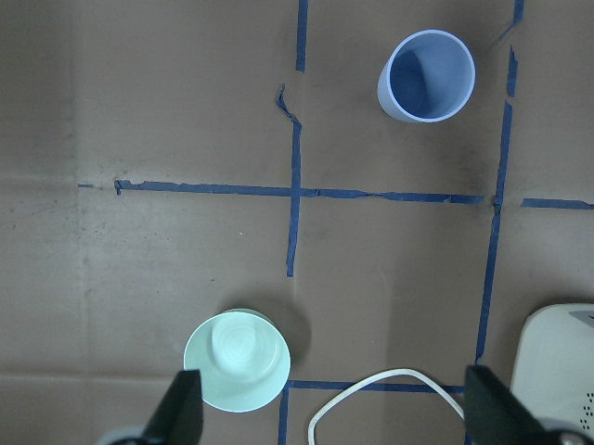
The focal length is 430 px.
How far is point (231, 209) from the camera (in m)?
0.497
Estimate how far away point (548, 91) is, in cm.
48.1
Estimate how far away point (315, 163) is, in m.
0.490
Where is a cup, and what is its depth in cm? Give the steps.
Position in the image: (238, 349)
Endpoints: (211, 317), (265, 404)
Span in pixels = sqrt((265 - 211)^2 + (404 - 317)^2) = 102 px
Physical span: about 11.7 cm
Depth = focal length * physical span / span in pixels = 430 * 11.7 / 102 = 49.3 cm
